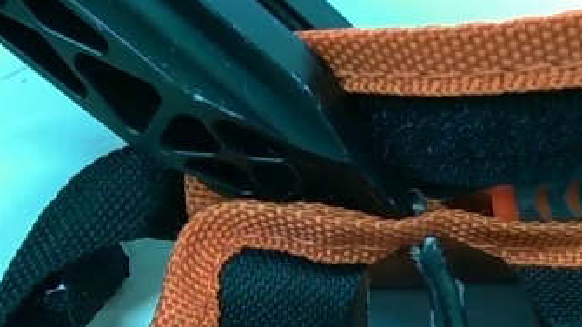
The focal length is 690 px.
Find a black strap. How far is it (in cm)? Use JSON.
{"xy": [70, 265], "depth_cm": 10.5}
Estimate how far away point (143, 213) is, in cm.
10.5
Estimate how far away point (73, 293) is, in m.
0.11
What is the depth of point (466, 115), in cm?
9.9
